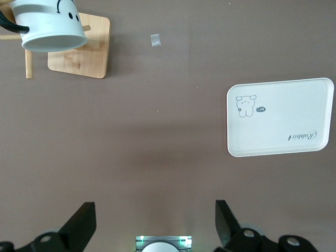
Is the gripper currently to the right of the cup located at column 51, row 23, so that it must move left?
Yes.
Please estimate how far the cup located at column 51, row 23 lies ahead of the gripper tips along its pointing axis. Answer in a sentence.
The approach-axis offset between the TCP and the cup located at column 51, row 23 is 13.6 cm.
